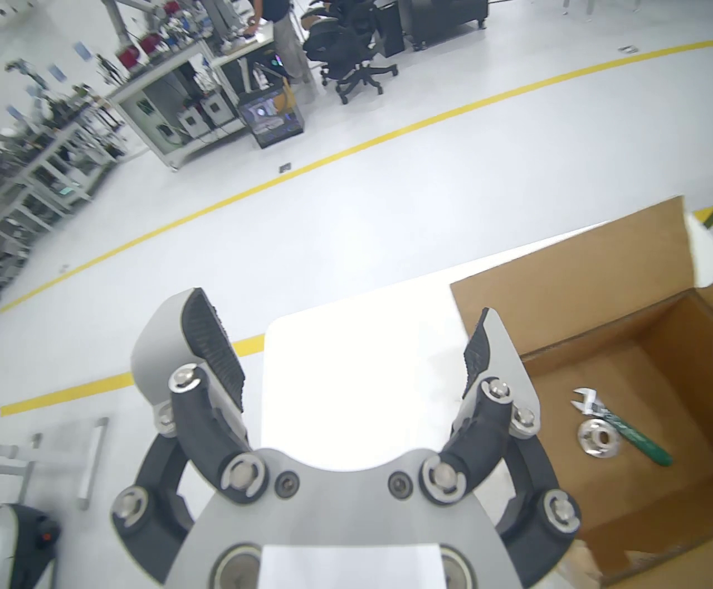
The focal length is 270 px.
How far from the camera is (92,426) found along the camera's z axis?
1496mm

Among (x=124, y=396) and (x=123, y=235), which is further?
(x=123, y=235)

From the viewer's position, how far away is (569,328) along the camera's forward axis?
328mm

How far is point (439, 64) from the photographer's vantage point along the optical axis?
2.447 meters

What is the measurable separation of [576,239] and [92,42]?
316.91 inches

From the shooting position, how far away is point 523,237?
50.32 inches

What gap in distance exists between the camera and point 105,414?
59.49 inches

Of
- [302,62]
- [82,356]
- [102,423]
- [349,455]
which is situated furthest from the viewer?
[302,62]

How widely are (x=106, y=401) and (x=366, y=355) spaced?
1.905 metres

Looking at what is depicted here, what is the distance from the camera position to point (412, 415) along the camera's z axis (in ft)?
1.585

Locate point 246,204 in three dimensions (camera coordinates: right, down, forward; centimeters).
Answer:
(-82.8, -77.1, 216.9)

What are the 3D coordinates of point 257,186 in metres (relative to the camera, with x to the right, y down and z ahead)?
(-0.776, -0.967, 2.271)

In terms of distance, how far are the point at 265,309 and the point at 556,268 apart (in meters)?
1.429

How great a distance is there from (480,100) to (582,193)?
1.198 metres

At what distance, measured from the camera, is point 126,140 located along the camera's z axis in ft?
14.268

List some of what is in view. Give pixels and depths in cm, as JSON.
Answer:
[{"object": "wrench", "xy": [629, 428], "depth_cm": 36.7}]

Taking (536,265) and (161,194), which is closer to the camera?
(536,265)

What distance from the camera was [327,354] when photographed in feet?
1.972
